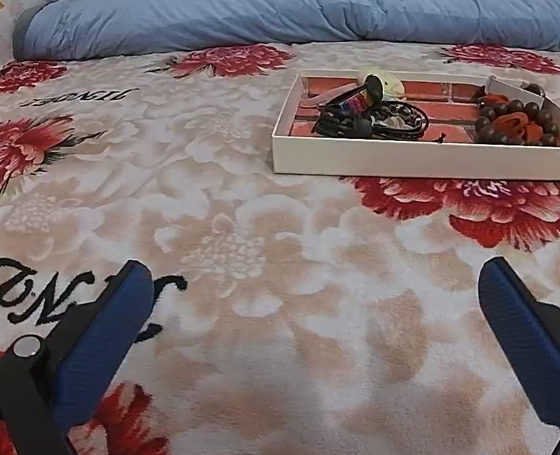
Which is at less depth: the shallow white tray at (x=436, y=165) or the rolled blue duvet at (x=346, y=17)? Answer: the shallow white tray
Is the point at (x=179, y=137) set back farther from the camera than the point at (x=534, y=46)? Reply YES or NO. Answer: NO
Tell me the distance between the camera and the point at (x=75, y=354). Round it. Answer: 7 cm
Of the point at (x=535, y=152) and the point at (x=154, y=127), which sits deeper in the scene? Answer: the point at (x=154, y=127)
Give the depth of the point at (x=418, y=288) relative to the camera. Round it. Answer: 23 cm
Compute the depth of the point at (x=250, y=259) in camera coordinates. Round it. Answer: 26 cm
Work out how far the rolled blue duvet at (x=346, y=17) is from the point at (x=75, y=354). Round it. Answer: 90 cm
